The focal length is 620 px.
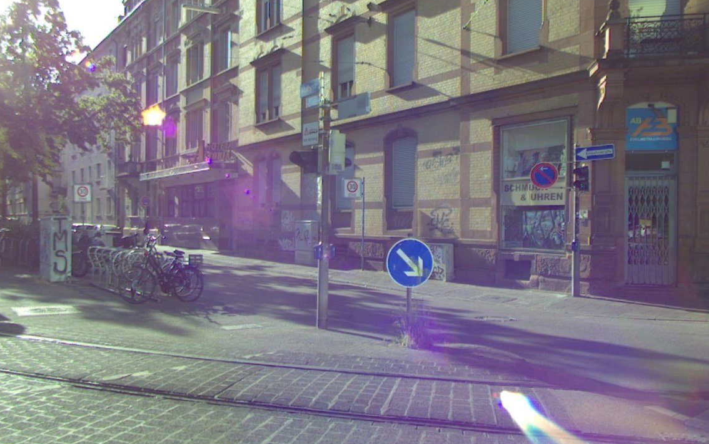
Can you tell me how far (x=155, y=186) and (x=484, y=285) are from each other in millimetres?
28034

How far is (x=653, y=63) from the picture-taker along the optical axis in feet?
43.9

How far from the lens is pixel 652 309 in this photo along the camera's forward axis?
42.0ft

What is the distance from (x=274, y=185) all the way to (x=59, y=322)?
17190 millimetres

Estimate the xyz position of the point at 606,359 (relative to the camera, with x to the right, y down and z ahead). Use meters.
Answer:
(4.29, 2.26, 11.25)

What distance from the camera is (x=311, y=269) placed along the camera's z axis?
2196 centimetres

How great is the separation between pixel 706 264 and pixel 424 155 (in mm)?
7764

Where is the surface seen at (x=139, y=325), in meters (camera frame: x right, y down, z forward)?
(-3.45, 1.59, 9.66)

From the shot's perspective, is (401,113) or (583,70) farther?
(401,113)

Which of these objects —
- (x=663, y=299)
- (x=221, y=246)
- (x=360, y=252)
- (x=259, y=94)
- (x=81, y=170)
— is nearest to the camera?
(x=663, y=299)

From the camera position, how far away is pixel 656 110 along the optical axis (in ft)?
47.9

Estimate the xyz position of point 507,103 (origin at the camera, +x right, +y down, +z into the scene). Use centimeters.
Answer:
(385, -290, 1632)

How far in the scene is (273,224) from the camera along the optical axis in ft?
86.3

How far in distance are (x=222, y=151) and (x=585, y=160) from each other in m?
20.0

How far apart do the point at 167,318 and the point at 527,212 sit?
12051mm

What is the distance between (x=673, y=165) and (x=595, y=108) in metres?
2.16

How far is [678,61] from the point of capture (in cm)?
1328

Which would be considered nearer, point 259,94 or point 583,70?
point 583,70

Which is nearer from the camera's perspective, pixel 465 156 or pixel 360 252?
pixel 465 156

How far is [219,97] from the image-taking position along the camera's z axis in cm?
3072

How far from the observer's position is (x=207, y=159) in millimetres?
29423

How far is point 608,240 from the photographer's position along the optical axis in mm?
14383

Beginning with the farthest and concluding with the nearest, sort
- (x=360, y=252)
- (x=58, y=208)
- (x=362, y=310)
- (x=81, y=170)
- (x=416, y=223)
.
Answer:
(x=58, y=208) > (x=81, y=170) > (x=360, y=252) > (x=416, y=223) > (x=362, y=310)
